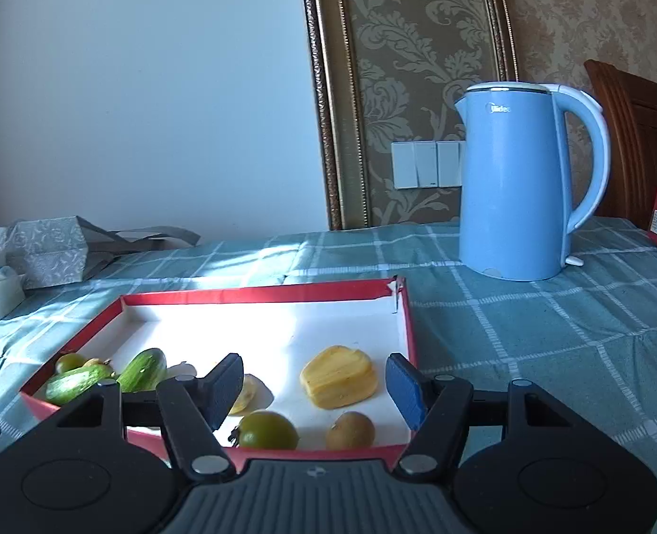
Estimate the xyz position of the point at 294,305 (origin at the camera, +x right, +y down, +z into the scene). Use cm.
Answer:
(-3.3, 3.8, 34.6)

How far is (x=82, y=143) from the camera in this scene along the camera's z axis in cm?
71.5

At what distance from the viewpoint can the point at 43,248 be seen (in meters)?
0.498

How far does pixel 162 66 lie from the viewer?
64.3 centimetres

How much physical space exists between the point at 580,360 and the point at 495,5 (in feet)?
2.212

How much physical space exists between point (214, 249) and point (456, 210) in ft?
1.539

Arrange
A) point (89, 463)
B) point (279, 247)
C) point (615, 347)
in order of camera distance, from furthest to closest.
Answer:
point (279, 247) → point (615, 347) → point (89, 463)

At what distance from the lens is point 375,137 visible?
0.633m

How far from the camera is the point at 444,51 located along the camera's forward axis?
1.855 ft

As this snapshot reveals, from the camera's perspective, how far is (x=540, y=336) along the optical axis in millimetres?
277

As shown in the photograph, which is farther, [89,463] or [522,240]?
[522,240]

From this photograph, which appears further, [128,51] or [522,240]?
[128,51]

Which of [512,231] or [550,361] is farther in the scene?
[512,231]

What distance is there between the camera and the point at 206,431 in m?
0.066

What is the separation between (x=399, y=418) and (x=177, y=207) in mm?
705

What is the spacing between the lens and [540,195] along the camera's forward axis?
35.1cm

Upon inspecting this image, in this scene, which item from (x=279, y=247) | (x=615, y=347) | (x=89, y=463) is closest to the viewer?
(x=89, y=463)

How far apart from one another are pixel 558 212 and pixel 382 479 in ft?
1.356

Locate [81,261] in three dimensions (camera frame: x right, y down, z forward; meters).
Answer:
(-0.424, -0.012, 0.505)

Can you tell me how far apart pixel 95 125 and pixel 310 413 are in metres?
0.868

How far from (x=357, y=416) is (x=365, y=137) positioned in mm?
554

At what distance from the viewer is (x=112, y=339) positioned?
335 mm

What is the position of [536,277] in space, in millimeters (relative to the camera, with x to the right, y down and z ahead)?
(249, 12, 374)
